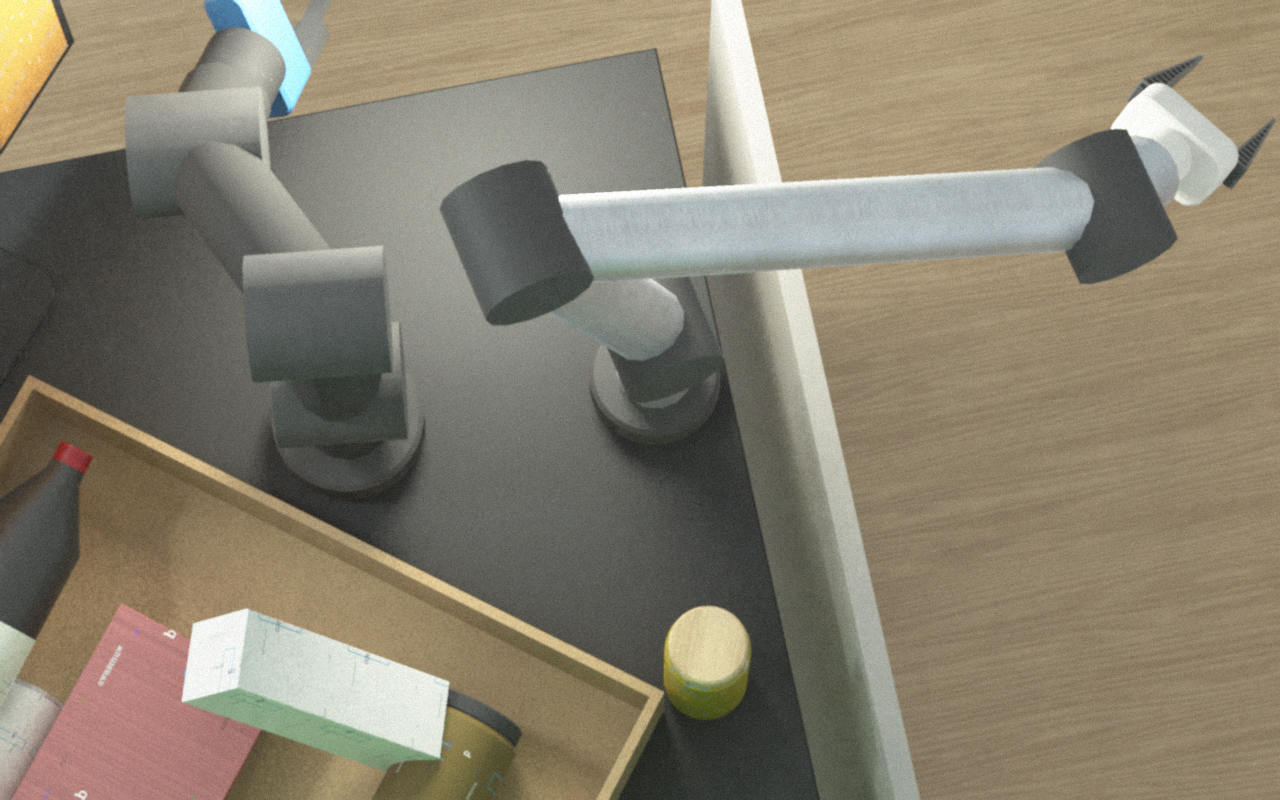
farthest of the box at column 314, row 690 and point column 1038, row 725 = point column 1038, row 725
camera depth of point column 591, row 676 (meters) = 3.41
camera depth of the jar at column 706, row 662 (meters) = 3.31
distance from camera to point column 94, row 445 (meters) = 3.50
distance between point column 382, row 539 and the box at column 314, row 690 (meters) = 0.25
distance camera to point column 143, row 511 (meters) = 3.49
point column 386, row 592 z-depth (meters) = 3.47
